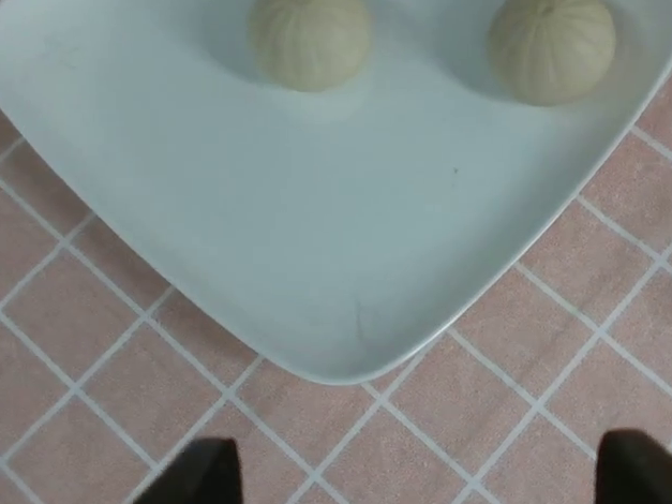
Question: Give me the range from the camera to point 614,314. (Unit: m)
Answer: 0.392

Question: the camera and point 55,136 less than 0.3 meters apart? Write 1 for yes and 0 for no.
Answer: 0

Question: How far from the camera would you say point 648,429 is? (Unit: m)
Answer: 0.378

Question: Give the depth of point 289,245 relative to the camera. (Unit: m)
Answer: 0.409

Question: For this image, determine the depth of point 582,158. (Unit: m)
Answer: 0.401

